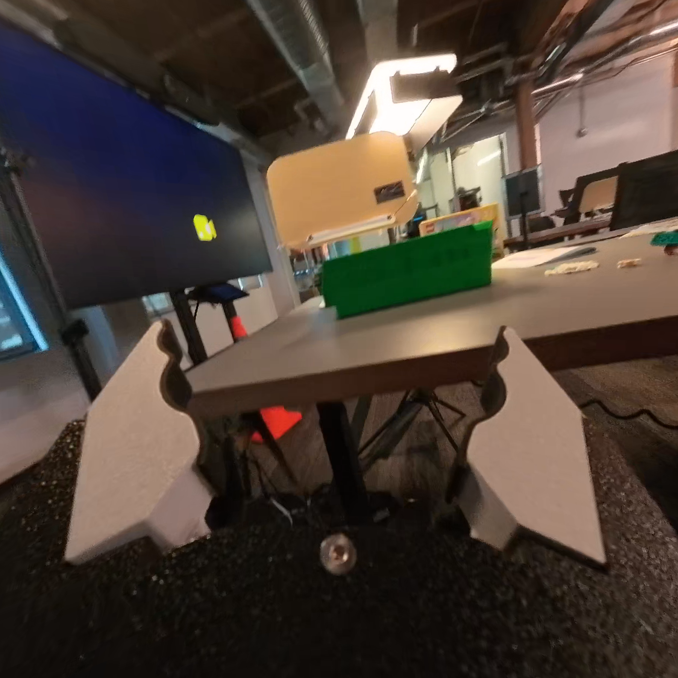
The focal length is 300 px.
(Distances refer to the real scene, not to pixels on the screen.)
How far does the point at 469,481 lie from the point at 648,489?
1.287m

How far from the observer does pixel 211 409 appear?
32.1cm

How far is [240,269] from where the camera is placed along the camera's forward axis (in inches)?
82.89

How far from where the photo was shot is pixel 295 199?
0.749 m

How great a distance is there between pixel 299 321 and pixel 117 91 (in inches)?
63.68

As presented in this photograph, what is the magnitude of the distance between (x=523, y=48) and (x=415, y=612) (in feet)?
19.535

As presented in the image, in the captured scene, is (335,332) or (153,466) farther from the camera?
(335,332)

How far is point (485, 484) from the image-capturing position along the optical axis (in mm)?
64

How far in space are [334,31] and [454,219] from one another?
381.7 cm

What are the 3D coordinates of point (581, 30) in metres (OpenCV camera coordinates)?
(2.735, -3.483, 3.541)

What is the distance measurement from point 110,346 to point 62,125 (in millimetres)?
1568

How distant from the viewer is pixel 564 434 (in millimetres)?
76

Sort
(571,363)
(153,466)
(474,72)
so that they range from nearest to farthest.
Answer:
(153,466) < (571,363) < (474,72)

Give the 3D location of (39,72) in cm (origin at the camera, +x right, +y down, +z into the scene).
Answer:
(-106.4, -94.2, 107.5)

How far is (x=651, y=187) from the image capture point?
182.6 cm

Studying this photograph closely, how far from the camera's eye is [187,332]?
5.399ft

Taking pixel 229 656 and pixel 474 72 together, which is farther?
pixel 474 72

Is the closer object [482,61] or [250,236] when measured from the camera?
[250,236]

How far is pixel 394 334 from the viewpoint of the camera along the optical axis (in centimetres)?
35.8

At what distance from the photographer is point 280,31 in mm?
2550

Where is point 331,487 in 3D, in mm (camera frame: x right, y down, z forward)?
(-34, 595, 1198)

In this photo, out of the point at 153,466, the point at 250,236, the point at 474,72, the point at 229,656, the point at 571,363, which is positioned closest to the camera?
the point at 229,656

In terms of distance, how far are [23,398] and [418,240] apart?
2723 mm
